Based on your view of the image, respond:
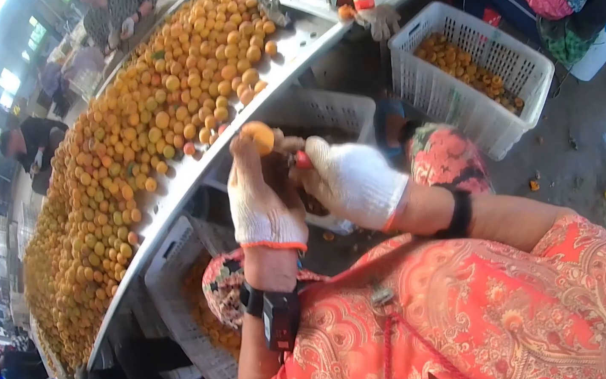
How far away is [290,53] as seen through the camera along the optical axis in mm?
645

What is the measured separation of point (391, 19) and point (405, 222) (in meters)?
0.577

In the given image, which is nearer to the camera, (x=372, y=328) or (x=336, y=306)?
(x=372, y=328)

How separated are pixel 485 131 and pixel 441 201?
66.9 cm

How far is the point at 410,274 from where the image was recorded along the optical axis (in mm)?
228

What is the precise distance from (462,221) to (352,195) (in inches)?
4.80

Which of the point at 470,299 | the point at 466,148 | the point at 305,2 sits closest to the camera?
the point at 470,299

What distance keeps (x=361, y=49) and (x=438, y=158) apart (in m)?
0.928

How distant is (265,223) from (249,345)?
0.520 ft

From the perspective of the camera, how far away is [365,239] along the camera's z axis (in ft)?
2.778

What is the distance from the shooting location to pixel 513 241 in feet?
0.681

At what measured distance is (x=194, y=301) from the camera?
852 millimetres

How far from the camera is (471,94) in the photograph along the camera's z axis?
0.605 metres

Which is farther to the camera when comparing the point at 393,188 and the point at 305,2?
the point at 305,2

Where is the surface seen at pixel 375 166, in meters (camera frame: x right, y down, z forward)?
(0.075, -0.024, 0.261)

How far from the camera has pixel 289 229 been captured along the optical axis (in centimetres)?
26.6

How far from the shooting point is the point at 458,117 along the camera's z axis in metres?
0.747

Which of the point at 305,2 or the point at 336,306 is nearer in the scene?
the point at 336,306

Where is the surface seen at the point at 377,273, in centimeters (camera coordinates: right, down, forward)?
(8.1, 9.6, 27.4)

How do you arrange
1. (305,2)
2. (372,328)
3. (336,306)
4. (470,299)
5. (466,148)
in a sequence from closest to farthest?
(470,299), (372,328), (336,306), (466,148), (305,2)

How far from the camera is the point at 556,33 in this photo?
0.377 meters

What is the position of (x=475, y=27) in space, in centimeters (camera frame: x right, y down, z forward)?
(60.5, -59.2, 65.1)

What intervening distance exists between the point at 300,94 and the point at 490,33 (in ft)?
2.372
